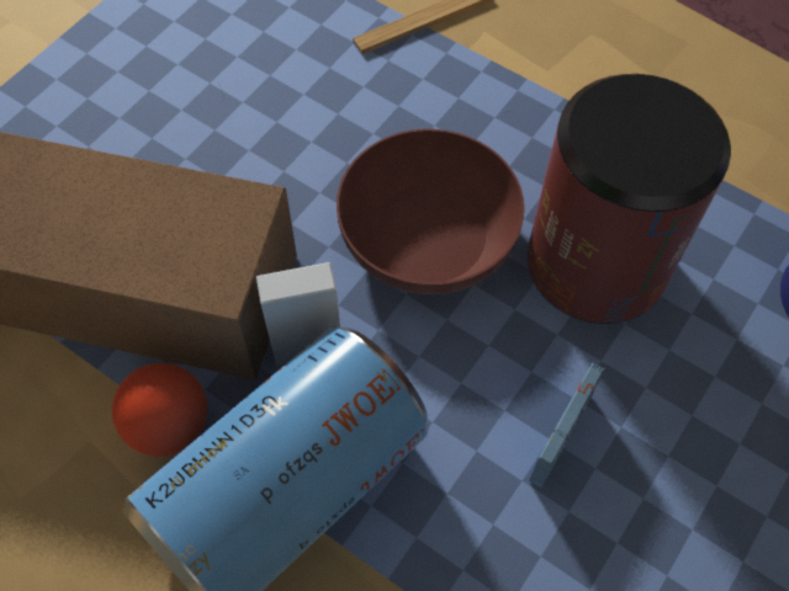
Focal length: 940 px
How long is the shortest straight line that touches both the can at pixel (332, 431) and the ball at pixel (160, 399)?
Roughly 1.0 centimeters
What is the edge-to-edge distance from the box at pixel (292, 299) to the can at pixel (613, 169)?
Roughly 10.4 centimeters
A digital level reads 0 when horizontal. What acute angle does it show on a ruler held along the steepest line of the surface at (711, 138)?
Roughly 0°
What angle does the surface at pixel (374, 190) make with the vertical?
Roughly 46°
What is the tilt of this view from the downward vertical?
Roughly 29°
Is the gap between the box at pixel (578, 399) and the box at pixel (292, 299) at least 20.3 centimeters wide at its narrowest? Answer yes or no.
No
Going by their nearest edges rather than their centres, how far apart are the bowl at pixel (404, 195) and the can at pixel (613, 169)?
Roughly 0.5 centimeters
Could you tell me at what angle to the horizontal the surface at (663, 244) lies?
Roughly 90°
